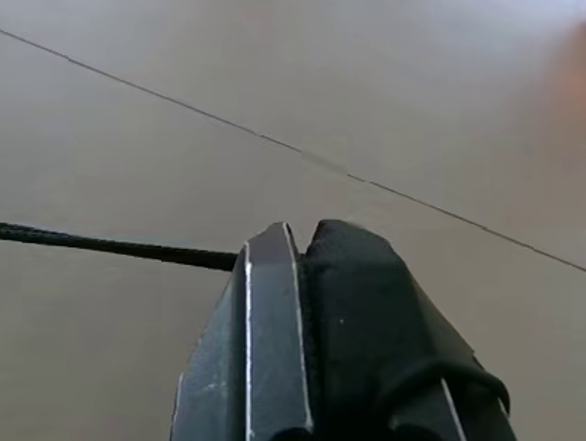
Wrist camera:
Quick one: depth of point (426,137)?
Answer:
About 10.9 inches.
point (207,345) further than 1 inch from cam
Reply YES or NO.
Answer:
YES
Where along the depth axis is point (29,173), counting from the camera?
Answer:
Its depth is about 7.8 inches.
I need to know which is nearer the camera, point (47,37) or point (428,28).
Answer:
Point (47,37) is nearer the lens.
